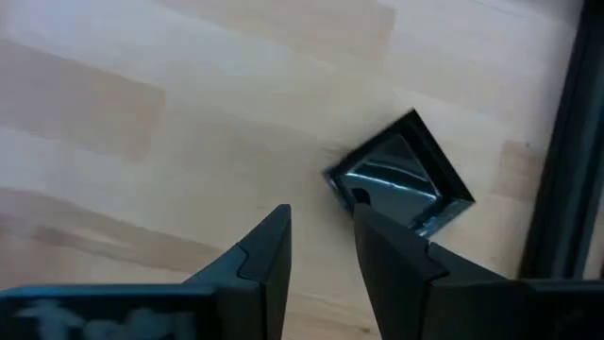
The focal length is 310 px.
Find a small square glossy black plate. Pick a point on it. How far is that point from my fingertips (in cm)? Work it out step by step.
Where the fingertips would meet: at (330, 219), depth ~ 10.9 cm
Small square glossy black plate: at (401, 179), depth ~ 17.0 cm
Ahead = object depth - fingertip depth = 17.0 - 10.9 = 6.1 cm
Right of the fingertips ~ 4.6 cm
Down from the fingertips ~ -1.2 cm
Distance = sqrt(ahead**2 + right**2 + down**2) = sqrt(6.1**2 + 4.6**2 + (-1.2)**2) = 7.7 cm
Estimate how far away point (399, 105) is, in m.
0.18
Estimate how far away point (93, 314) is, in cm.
3.6
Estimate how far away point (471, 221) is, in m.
0.18
